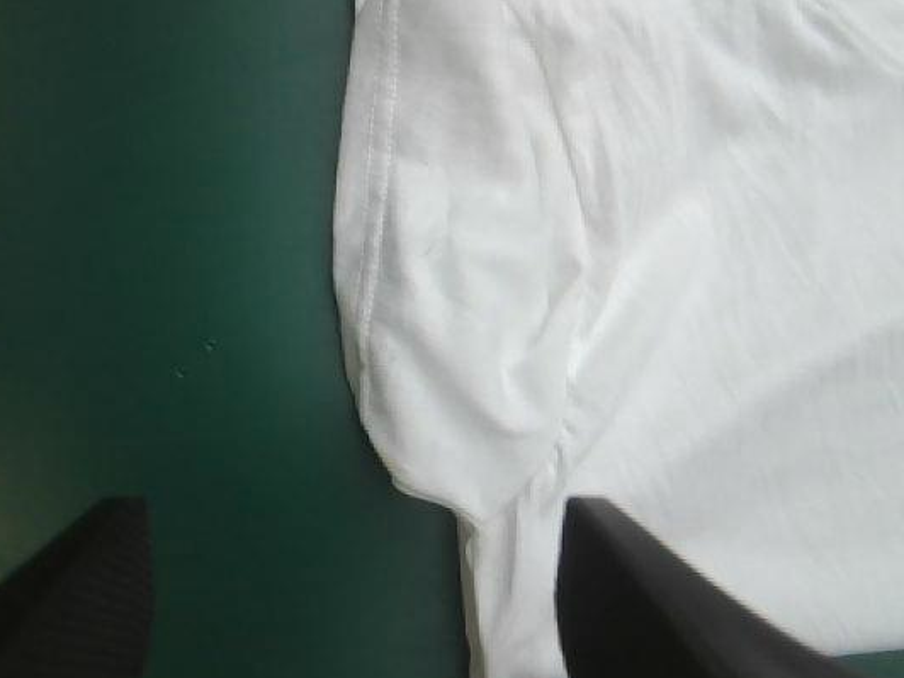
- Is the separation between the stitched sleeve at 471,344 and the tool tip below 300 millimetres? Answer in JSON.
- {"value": true}
